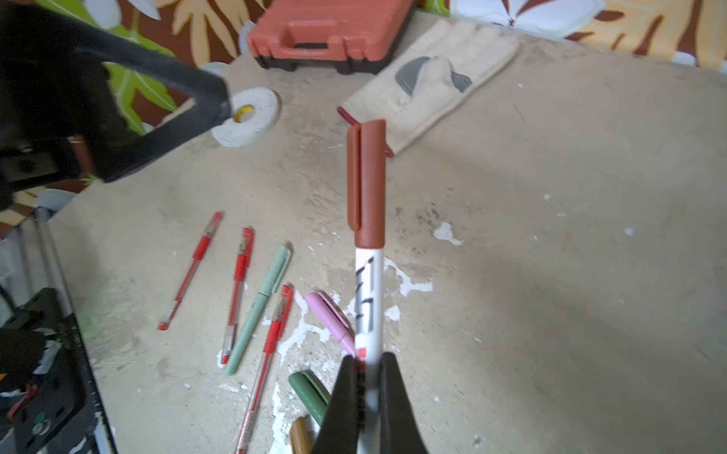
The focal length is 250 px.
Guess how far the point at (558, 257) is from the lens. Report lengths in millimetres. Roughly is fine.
242 mm
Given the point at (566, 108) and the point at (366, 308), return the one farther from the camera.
the point at (566, 108)
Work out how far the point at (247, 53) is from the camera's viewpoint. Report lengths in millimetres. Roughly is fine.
539 mm
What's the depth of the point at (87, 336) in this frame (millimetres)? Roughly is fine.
327 mm
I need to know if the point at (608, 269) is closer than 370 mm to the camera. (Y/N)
Y
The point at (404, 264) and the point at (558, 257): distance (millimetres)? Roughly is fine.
145 mm
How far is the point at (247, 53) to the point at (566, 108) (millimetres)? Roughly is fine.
580 mm
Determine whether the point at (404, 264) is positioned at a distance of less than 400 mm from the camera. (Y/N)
Y
